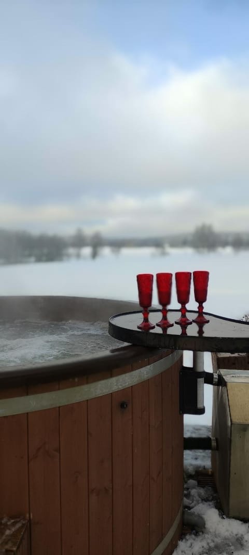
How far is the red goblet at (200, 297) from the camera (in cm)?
170.9
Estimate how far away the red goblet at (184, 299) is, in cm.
167.6
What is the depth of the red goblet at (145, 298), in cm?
165.5
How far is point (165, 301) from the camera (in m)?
1.648
